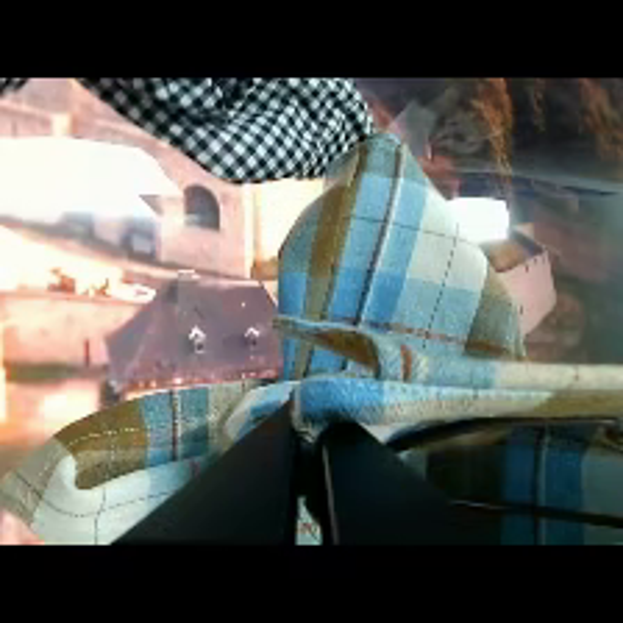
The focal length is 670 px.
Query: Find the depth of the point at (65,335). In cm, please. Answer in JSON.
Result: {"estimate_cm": 33.3}
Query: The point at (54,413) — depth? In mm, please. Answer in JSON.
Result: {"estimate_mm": 325}
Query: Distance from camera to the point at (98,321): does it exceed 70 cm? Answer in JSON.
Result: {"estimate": false}
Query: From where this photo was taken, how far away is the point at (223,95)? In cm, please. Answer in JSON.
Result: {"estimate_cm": 41.5}
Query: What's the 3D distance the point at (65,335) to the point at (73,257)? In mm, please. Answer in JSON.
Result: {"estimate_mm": 40}
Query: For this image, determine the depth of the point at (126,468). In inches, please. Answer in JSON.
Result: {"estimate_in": 4.6}
